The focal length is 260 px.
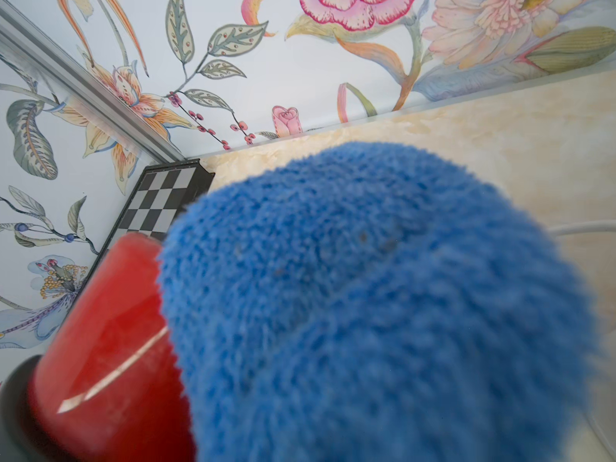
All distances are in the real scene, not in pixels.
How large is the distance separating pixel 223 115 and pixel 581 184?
423mm

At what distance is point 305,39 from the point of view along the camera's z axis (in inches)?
11.27

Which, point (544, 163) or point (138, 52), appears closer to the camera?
point (544, 163)

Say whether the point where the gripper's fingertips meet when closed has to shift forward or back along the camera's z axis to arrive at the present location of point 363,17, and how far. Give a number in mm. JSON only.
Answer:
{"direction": "forward", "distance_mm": 164}

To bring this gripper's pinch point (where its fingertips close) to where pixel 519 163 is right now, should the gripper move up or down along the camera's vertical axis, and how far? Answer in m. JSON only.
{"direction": "up", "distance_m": 0.104}

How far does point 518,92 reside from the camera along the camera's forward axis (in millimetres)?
268

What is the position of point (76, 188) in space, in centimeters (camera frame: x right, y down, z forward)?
(-37.8, -6.6, 39.1)

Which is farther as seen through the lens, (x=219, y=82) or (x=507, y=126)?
(x=219, y=82)

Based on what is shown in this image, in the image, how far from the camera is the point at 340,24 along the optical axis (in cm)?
26.8

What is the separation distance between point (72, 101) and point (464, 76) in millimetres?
554

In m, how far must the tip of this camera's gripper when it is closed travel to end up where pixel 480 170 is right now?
0.249

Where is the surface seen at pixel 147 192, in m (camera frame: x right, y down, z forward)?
(-0.283, -0.063, 0.432)

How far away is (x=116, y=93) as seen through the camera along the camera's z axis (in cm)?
40.8

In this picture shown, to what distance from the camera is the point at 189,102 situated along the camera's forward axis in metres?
0.398

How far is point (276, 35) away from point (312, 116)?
114mm

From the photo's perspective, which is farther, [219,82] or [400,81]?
[219,82]

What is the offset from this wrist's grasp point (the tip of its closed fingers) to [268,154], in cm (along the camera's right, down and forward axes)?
(-5.5, -15.8, 29.6)

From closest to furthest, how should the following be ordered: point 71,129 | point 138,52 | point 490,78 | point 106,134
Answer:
1. point 490,78
2. point 138,52
3. point 71,129
4. point 106,134

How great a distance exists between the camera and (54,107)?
365 mm

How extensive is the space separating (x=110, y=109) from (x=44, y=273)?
266mm

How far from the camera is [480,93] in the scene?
0.296m

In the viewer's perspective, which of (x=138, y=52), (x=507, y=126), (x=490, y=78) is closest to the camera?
(x=507, y=126)

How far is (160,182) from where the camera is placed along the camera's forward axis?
425mm

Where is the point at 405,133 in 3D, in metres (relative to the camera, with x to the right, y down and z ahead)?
(0.109, -0.104, 0.303)

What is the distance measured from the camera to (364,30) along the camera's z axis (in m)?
0.271

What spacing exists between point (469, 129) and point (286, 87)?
222mm
